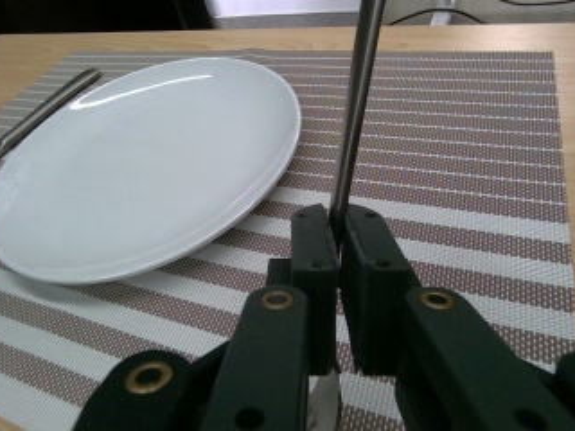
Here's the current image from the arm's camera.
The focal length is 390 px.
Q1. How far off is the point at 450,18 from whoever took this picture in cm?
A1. 144.6 cm

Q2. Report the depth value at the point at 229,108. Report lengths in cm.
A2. 27.0 cm

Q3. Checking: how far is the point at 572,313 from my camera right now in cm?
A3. 14.4 cm

